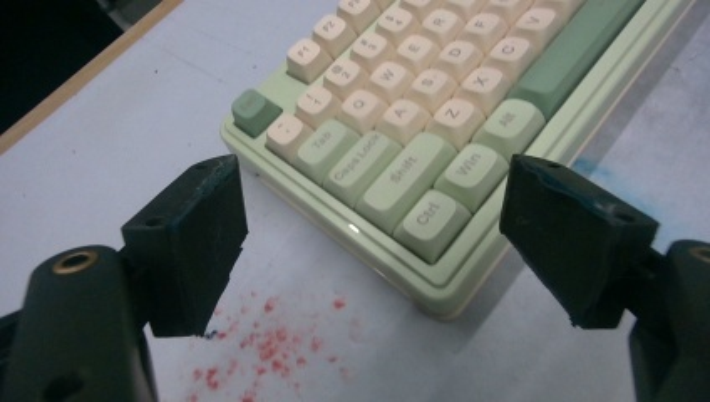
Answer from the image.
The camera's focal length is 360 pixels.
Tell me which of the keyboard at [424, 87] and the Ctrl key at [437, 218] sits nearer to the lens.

Ctrl key

